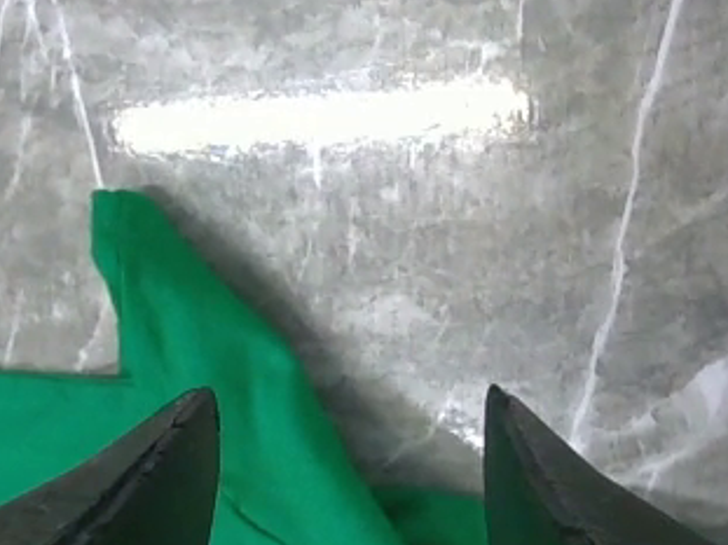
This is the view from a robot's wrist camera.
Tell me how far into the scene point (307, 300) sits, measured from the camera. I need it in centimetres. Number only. 23.3
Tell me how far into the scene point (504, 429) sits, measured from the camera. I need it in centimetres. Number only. 12.4
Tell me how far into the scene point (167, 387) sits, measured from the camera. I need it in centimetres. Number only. 24.2
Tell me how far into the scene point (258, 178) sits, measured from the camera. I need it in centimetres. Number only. 23.2
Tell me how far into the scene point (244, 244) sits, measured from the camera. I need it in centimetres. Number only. 23.7
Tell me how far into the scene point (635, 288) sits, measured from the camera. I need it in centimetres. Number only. 20.4
